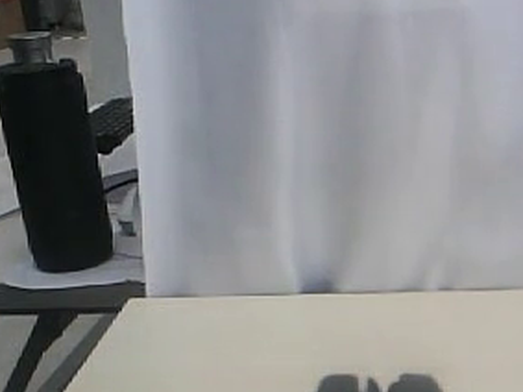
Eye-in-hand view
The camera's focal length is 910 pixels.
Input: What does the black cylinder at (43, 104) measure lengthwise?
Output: 177 millimetres
